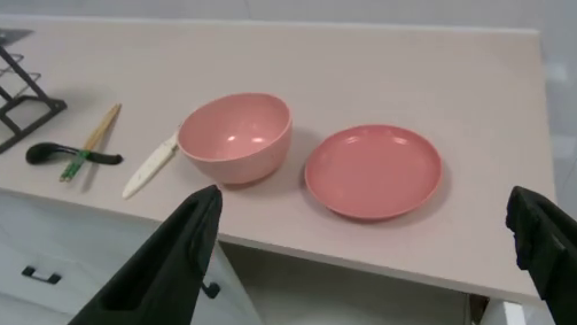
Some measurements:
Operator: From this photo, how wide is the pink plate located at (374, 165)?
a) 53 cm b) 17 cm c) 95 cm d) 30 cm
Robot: b
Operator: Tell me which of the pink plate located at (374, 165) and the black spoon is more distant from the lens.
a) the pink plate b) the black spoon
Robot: b
